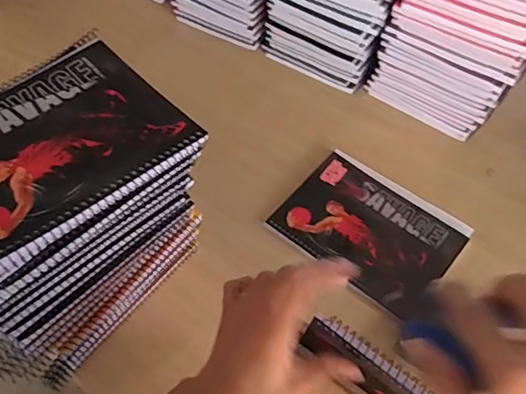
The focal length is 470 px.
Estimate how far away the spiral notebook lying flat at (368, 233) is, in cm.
56.4
